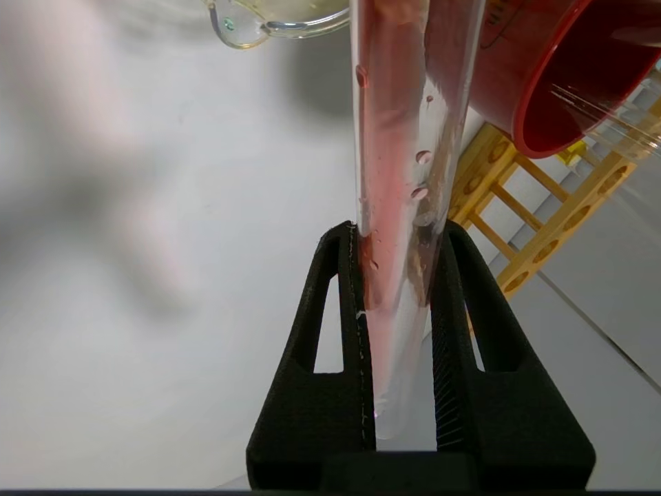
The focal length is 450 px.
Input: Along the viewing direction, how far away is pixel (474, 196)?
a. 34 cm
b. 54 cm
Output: a.
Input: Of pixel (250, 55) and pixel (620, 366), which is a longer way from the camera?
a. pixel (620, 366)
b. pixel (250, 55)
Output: a.
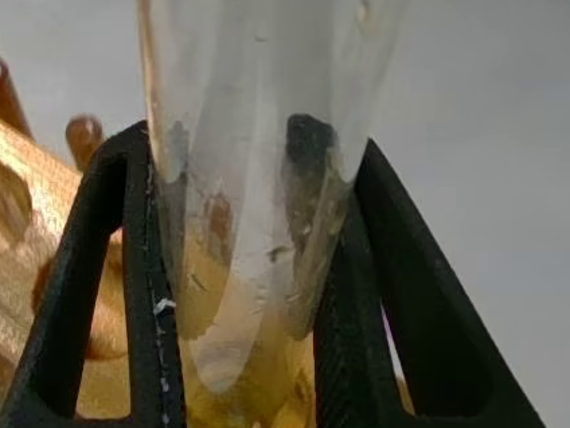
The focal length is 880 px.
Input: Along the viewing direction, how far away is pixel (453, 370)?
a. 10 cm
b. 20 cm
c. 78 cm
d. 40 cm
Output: a.
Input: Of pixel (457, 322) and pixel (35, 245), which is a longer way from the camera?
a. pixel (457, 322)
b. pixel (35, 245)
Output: b.
